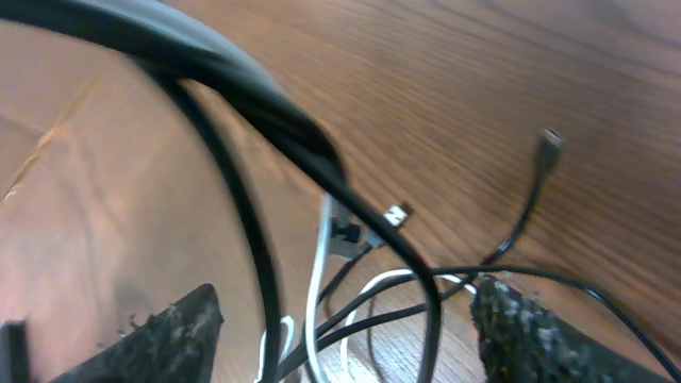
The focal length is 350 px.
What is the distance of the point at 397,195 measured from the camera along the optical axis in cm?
25.9

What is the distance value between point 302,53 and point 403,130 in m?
0.170

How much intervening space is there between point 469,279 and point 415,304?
0.038 meters

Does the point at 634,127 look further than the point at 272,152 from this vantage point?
No

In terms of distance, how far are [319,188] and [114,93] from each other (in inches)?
20.28

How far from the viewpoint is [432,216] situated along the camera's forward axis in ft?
0.788

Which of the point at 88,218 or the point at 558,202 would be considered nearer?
the point at 558,202

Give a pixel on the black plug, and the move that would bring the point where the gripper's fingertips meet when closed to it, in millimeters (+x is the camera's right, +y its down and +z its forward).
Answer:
(548, 144), offset (135, -64, 125)

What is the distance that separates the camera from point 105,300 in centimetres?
39.2

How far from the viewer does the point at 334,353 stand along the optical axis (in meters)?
0.238

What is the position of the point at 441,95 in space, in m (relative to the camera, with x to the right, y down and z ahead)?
(0.082, -0.075, 0.272)

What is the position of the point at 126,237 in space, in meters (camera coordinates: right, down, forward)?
(-0.258, 0.058, 0.418)

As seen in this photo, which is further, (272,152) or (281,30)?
(281,30)

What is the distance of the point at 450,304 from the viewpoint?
21.4 cm

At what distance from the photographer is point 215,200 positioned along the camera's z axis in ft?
1.182

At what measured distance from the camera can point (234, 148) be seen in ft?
1.226

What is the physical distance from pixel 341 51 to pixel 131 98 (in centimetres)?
39.9

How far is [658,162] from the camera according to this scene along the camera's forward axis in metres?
0.188
